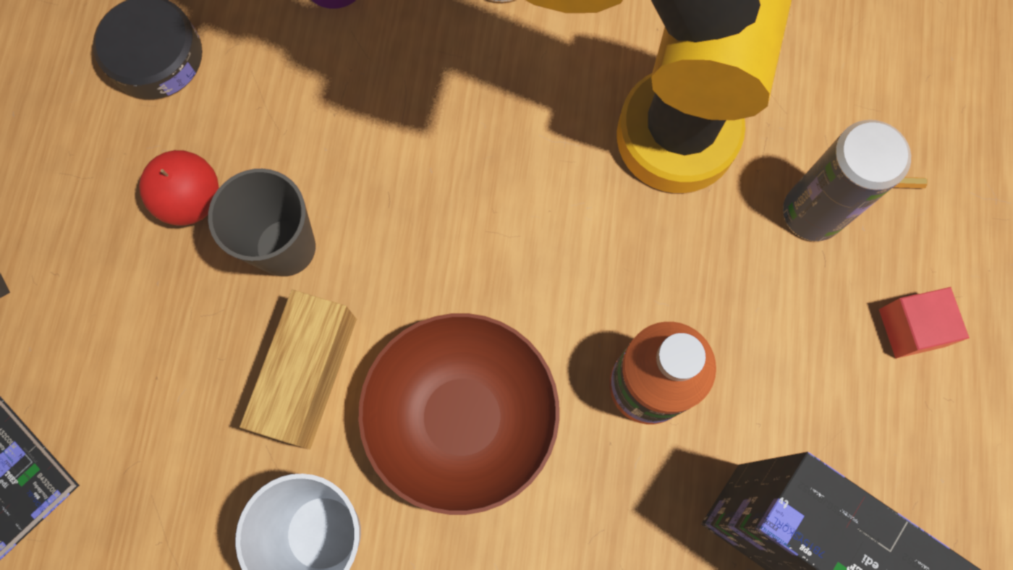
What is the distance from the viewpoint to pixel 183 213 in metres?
0.712

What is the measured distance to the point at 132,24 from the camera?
76.0cm

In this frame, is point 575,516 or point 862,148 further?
point 575,516

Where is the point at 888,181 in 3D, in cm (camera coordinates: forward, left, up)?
(62.0, -26.8, 7.3)

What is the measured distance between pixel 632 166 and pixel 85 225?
0.467 meters

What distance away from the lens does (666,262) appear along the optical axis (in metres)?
0.745

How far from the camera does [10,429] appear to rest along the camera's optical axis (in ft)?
2.284

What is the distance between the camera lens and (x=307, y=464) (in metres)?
0.704

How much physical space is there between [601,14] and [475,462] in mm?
414

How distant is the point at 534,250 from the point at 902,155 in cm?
29.0

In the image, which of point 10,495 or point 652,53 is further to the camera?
point 652,53

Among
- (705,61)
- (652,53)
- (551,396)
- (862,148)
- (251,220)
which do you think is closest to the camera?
(705,61)

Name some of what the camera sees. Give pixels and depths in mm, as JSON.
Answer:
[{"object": "block", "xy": [299, 369], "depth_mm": 671}, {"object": "bowl", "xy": [459, 414], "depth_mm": 710}]

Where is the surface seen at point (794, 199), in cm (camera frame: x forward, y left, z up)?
(72.2, -23.4, 7.0)

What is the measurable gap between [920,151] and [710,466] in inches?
13.10

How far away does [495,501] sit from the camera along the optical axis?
65.5 centimetres

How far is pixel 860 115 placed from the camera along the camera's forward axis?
777 millimetres

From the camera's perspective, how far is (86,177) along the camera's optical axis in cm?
76.4
